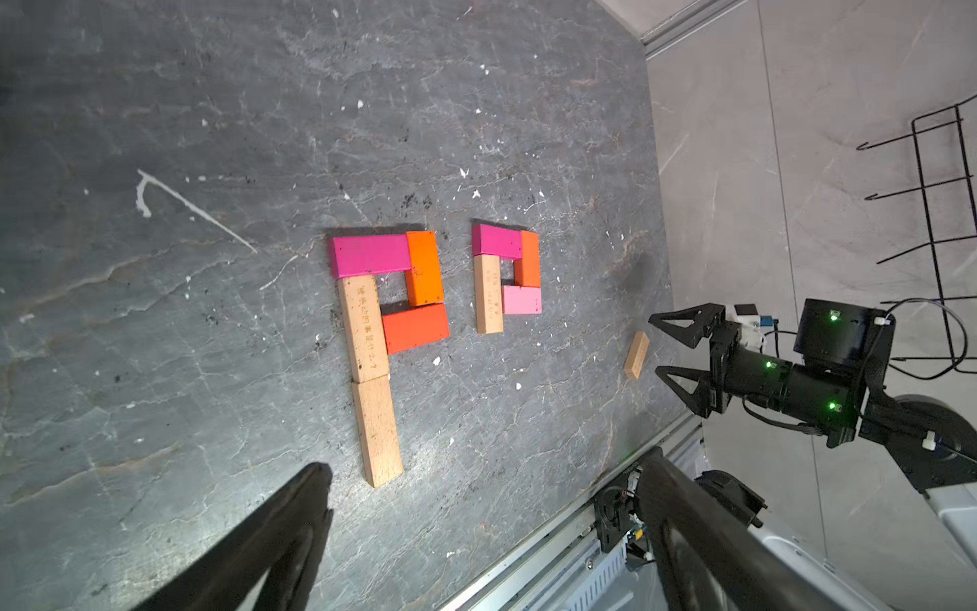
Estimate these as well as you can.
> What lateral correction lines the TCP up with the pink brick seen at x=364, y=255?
9.3 cm to the left
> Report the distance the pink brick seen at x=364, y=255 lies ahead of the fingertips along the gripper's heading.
18.1 cm
